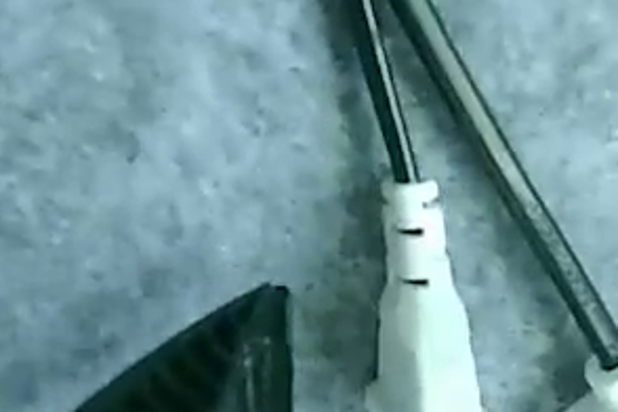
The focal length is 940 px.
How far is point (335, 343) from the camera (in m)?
0.149
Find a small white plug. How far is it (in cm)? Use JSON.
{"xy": [425, 410], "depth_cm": 13.9}
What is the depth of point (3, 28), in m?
0.116
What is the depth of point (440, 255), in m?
0.139
